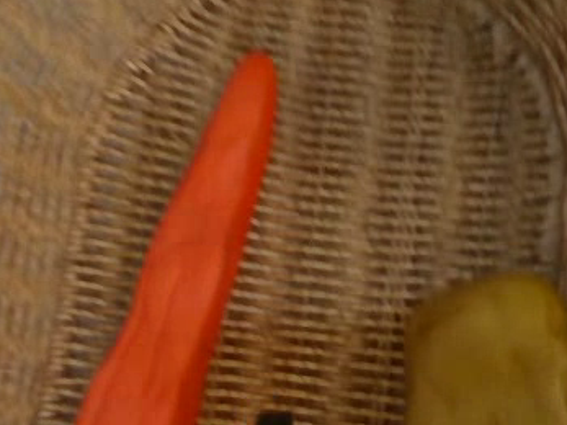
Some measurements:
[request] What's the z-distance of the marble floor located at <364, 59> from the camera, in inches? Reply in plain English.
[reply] I'd need a view that shows the marble floor, and this one doesn't.
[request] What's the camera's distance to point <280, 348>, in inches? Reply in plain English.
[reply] The depth is 13.1in.
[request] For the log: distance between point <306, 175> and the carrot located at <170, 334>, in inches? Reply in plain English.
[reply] ~3.0in
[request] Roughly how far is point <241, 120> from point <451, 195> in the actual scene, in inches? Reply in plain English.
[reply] About 3.0in apart.
